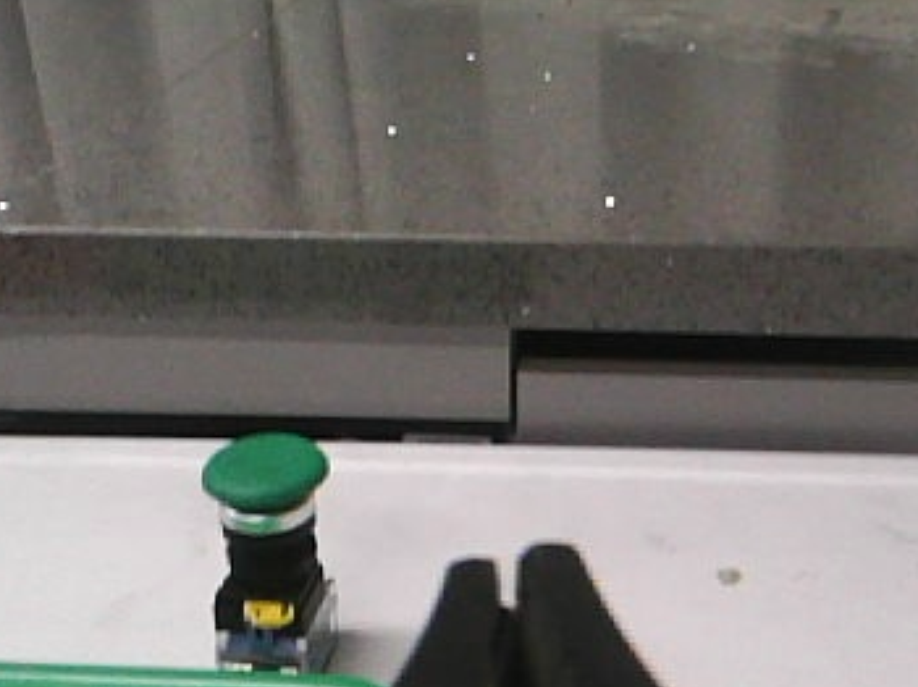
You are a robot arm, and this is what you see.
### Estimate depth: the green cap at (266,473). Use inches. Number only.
15.4

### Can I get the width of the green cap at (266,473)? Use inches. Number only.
1.5

